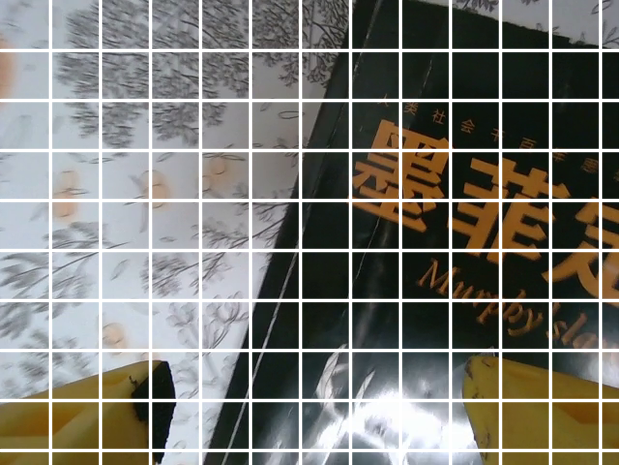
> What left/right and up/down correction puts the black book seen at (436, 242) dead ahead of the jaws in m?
Right: 0.035 m, up: 0.022 m.
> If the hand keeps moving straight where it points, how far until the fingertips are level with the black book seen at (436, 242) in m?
0.029 m.
